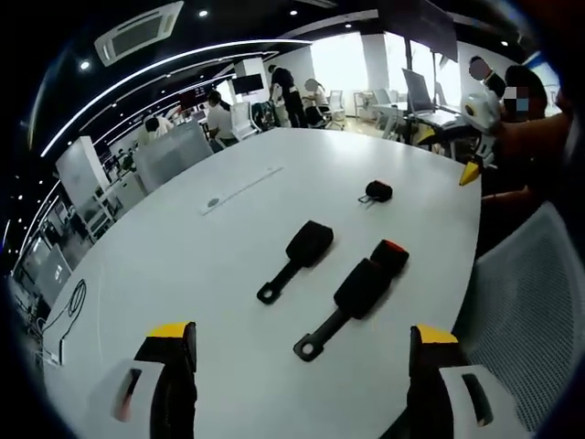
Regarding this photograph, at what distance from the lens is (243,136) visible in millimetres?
2100

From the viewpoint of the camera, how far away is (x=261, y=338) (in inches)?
9.06

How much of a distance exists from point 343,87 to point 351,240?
427.7 cm

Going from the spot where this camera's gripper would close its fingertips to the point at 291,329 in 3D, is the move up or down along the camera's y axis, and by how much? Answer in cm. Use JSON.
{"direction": "down", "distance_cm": 7.1}

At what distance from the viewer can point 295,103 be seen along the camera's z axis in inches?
104.86

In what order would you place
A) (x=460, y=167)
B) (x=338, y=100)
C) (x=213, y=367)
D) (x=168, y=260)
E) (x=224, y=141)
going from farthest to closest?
(x=338, y=100) → (x=224, y=141) → (x=460, y=167) → (x=168, y=260) → (x=213, y=367)

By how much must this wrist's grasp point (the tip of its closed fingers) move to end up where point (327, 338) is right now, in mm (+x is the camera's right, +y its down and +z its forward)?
(30, 76, 101)

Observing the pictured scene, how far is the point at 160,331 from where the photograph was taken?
72mm

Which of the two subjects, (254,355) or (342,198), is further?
(342,198)

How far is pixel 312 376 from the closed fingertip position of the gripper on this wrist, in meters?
0.133

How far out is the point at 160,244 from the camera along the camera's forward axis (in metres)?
0.425

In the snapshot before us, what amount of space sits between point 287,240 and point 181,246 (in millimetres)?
268

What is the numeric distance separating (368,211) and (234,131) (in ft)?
7.197

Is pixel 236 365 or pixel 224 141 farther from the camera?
pixel 224 141

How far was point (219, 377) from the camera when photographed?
0.190 meters

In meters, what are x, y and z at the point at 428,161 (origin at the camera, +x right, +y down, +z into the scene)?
(0.426, -0.238, 0.518)

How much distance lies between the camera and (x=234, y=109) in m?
1.910

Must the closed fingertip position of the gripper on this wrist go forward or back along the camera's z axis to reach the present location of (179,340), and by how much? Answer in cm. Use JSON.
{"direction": "back", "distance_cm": 4.7}

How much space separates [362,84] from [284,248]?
422.2 cm

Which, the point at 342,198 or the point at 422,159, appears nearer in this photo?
the point at 342,198

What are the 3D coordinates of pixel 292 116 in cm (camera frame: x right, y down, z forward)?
(-14.0, -190.7, 278.4)

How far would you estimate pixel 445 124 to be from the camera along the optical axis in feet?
0.866

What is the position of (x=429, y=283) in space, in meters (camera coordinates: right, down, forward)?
(0.193, 0.078, 0.239)

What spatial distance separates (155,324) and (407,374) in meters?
0.409

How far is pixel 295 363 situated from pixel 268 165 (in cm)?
60.6

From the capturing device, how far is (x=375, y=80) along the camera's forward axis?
2.766 metres

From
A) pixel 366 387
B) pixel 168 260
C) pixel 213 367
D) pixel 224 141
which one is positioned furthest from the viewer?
pixel 224 141
